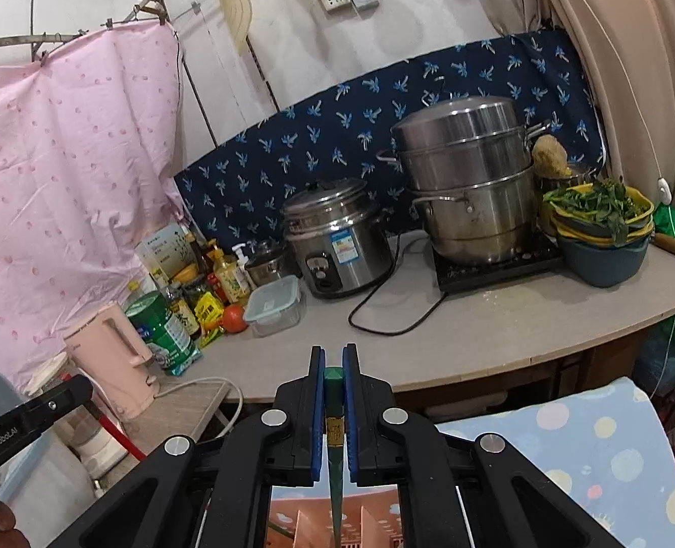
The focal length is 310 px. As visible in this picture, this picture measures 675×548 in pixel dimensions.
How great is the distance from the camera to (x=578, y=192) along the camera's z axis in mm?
451

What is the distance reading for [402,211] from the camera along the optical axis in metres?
0.976

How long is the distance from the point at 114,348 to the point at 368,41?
3.694 ft

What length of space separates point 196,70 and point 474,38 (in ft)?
3.317

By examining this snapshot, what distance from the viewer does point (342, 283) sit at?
2.465 ft

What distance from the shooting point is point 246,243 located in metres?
1.111

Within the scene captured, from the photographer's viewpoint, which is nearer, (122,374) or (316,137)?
(122,374)

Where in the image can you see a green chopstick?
[334,465]

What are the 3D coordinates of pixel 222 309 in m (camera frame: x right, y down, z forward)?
(-0.347, 0.105, 0.900)

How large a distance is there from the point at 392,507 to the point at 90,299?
0.869 meters

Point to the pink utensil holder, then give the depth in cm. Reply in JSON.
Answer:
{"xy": [363, 541], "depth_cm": 19.1}

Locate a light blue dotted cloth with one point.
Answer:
(585, 455)

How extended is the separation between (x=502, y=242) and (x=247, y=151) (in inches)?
31.96

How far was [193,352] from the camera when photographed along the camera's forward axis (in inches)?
30.03

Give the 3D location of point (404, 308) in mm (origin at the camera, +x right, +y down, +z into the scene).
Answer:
(142, 73, 655)

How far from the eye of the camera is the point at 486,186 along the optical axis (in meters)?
0.498

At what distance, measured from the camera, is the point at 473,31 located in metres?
0.719

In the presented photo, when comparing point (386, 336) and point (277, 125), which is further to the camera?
point (277, 125)

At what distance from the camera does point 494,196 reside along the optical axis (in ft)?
1.658

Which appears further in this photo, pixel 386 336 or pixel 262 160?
pixel 262 160
